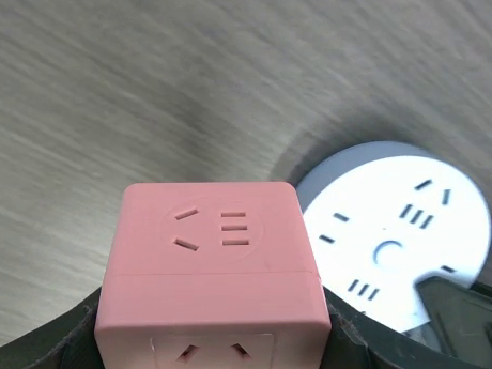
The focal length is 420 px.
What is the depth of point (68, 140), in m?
0.18
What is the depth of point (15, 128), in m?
0.18
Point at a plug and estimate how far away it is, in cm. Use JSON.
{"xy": [213, 325], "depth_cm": 9.8}
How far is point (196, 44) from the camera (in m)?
0.18
